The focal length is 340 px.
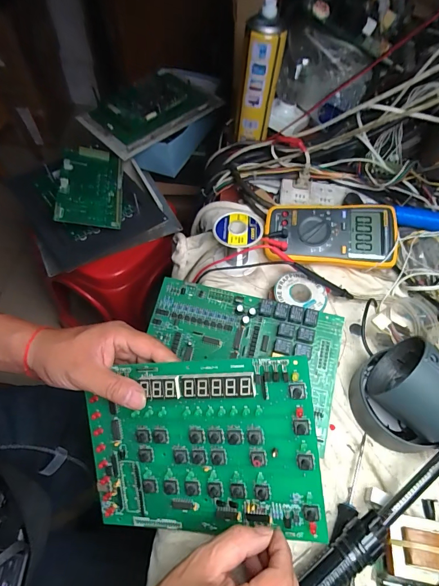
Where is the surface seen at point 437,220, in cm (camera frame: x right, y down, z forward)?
(31.6, -10.6, 49.5)

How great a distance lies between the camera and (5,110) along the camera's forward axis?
125.6 centimetres

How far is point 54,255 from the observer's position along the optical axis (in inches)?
27.13

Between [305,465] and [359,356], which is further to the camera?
[359,356]

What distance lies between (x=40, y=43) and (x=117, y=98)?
856 mm

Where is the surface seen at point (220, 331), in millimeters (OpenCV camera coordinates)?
(1, 47, 413)

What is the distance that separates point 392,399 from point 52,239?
2.133 feet

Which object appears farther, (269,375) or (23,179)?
(23,179)

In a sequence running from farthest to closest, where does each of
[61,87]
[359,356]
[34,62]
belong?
[61,87]
[34,62]
[359,356]

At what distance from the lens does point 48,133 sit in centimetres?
145.5

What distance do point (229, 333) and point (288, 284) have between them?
104 millimetres

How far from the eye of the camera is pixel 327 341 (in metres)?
0.402

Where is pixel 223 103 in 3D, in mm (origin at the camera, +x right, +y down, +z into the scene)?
(10, -455, 818)

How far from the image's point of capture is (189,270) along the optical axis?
519mm

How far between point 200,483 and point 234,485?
0.032 metres

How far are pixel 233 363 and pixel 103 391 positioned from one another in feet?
0.386

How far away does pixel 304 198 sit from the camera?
564 mm

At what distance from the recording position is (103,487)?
1.107 ft

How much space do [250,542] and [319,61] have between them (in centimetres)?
72.5

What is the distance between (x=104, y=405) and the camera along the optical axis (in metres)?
0.332

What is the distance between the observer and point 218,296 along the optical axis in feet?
1.399

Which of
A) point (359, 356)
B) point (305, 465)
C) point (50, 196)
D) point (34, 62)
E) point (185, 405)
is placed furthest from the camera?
point (34, 62)

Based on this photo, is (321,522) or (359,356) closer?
(321,522)
